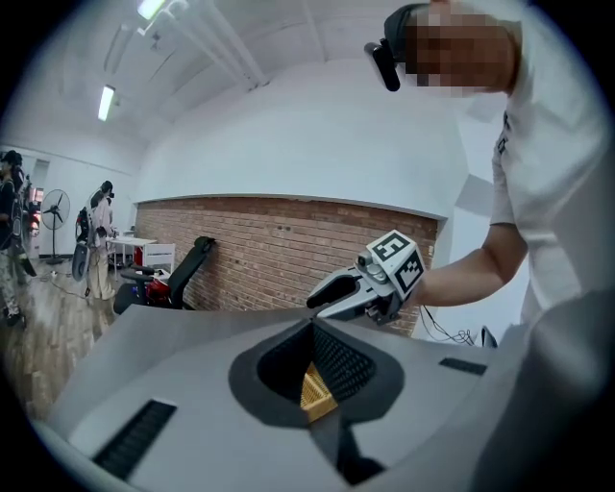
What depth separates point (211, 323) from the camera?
19.13 inches

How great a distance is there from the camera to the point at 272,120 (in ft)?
3.400

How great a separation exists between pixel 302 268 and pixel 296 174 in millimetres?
698

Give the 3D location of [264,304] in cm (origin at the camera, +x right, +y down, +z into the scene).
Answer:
(-38.1, 50.2, 119.4)

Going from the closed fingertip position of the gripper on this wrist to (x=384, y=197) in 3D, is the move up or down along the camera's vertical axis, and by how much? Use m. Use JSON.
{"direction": "up", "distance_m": 0.360}

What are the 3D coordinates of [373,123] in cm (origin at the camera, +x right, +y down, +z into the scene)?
(47.1, -89.7, 81.2)

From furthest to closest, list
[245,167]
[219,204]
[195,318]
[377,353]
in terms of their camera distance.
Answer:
[219,204] → [245,167] → [195,318] → [377,353]

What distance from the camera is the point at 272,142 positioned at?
3.373 ft

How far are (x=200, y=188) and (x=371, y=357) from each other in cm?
181.0

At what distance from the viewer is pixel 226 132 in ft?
3.919

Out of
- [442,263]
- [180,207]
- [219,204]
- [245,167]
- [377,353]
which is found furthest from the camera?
[180,207]

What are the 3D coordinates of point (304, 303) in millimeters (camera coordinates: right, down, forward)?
(-33, 444, 1101)

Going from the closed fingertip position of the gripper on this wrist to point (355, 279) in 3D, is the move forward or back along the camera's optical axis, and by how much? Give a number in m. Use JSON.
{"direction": "forward", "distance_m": 0.141}

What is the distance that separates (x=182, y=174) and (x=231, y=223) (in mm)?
1138

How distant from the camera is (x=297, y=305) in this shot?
1.115 m

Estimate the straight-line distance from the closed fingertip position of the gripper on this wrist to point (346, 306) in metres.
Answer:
0.111

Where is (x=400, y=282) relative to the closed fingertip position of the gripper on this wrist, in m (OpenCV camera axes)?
(0.129, -0.001, 0.083)

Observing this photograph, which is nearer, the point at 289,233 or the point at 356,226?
the point at 356,226

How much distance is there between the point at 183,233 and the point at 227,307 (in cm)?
115.1

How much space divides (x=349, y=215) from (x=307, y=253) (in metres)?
0.411

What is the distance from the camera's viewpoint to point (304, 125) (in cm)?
95.5

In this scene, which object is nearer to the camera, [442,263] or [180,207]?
[442,263]

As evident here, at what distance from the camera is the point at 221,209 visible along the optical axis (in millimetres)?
1338

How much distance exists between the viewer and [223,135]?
1.205 m

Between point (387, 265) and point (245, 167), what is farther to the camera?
point (245, 167)

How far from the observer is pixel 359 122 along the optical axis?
839 mm

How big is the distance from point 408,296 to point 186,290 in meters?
2.262
